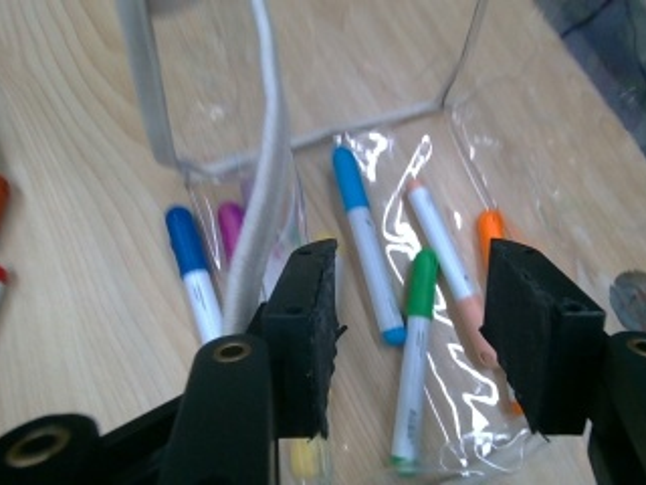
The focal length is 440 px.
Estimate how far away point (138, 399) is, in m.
0.24
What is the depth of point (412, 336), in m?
0.27
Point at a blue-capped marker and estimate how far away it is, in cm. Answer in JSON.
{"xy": [388, 318], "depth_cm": 26.9}
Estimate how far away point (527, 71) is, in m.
0.37
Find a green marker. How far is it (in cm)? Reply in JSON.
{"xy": [424, 271], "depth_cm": 28.1}
